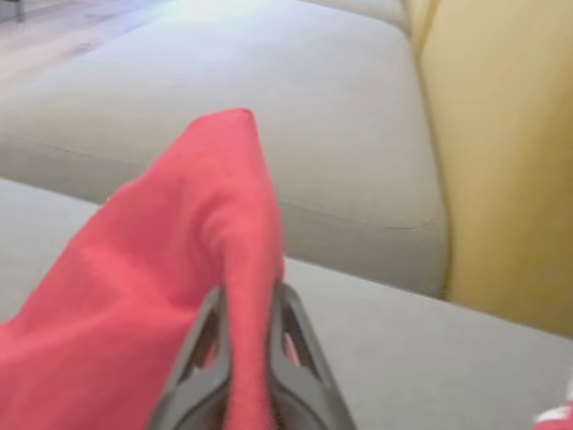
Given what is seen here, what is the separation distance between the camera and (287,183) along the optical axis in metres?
0.554

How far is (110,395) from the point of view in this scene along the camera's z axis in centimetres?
9.8

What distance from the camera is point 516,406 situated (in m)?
0.286

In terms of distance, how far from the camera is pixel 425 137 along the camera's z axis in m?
0.773

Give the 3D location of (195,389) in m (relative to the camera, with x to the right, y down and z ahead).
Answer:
(-0.013, 0.025, 0.072)

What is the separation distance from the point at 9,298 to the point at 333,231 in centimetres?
33.5

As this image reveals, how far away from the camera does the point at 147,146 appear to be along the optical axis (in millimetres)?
562

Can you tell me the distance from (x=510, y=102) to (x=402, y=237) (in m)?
0.175

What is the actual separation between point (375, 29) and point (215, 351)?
131.9 cm

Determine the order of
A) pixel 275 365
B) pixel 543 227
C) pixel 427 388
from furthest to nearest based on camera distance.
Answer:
pixel 543 227, pixel 427 388, pixel 275 365

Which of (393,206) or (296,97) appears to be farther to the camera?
(296,97)

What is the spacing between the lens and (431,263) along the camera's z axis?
56.6 cm

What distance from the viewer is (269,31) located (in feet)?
3.426

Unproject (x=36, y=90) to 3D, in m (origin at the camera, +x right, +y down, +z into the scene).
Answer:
(-0.298, -0.149, 0.623)

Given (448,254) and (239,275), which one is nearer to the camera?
(239,275)

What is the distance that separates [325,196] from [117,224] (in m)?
0.437

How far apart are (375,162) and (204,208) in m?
0.532

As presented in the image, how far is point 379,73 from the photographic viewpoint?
94.8 centimetres

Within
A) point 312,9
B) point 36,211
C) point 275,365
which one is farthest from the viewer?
point 312,9

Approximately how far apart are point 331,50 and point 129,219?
36.84 inches

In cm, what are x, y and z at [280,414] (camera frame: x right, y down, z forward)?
(-0.1, 2.9, 7.4)

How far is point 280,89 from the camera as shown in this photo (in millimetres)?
747

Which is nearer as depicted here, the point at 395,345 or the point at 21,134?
the point at 395,345
